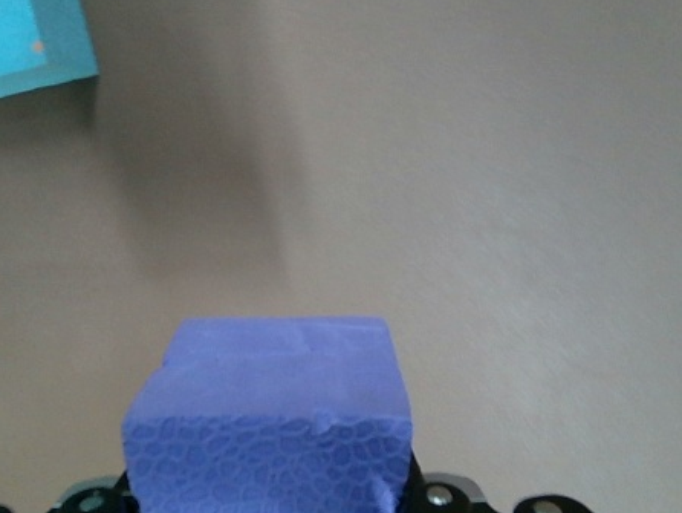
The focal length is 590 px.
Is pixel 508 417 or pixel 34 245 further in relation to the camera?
pixel 508 417

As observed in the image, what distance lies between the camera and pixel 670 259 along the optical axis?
0.974ft

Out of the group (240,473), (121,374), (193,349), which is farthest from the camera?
(121,374)

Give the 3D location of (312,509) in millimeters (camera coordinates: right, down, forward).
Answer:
(-6, 50, 121)

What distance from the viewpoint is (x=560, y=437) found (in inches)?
12.63

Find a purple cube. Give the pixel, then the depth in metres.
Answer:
(272, 460), 0.119 metres

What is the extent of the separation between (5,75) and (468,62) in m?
0.198

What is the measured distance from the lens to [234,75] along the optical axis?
274mm

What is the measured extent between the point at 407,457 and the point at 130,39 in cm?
23.5

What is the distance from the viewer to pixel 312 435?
0.118 meters

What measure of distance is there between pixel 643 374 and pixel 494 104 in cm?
15.9

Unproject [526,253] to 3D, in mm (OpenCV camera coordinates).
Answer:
(92, -2, 296)

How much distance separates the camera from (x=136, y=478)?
119mm

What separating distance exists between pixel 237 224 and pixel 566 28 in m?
0.180

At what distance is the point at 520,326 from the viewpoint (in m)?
0.306

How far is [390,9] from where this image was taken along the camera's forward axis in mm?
267

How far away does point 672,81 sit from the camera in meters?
0.275

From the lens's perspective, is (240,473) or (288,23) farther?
(288,23)
